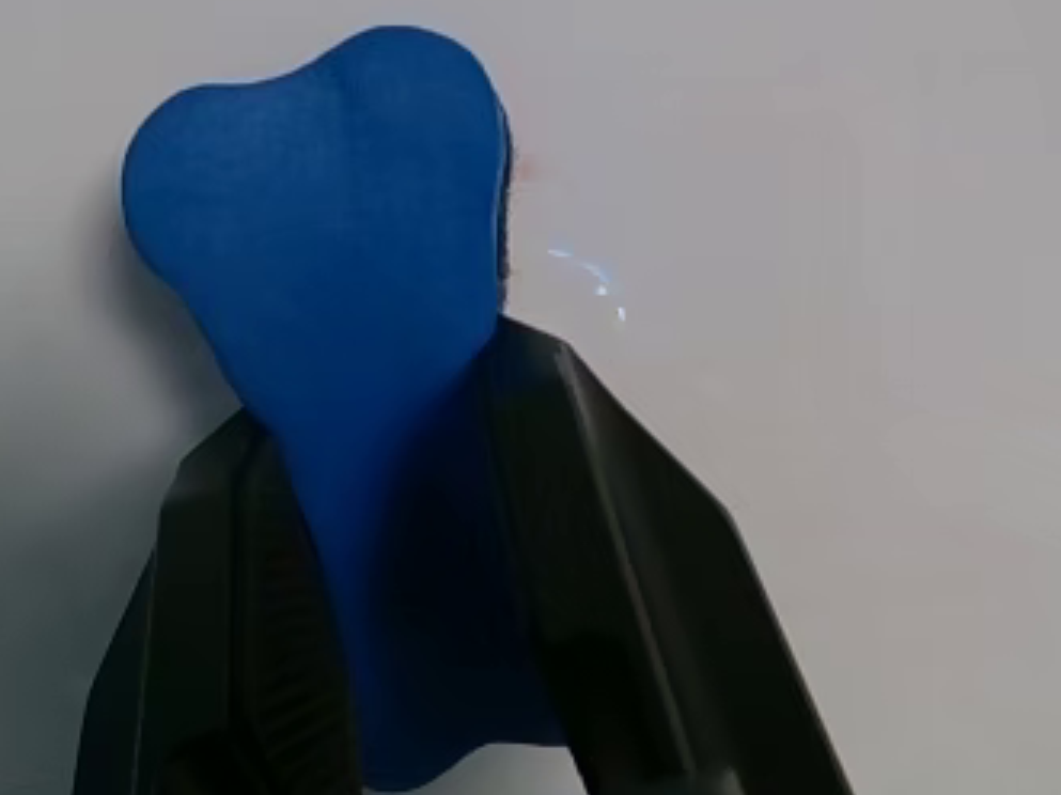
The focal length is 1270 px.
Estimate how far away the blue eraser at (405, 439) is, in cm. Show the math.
Actual span ≈ 7.2 cm
Edge pixels: (284, 74), (505, 737)
Span in pixels = √((505 - 284)² + (737 - 74)²) = 699 px
Distance = focal length × actual span / span in pixels = 1270 × 7.2 / 699 = 13.1 cm
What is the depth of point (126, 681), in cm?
9.9
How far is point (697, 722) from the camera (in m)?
0.079
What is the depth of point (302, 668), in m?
0.105
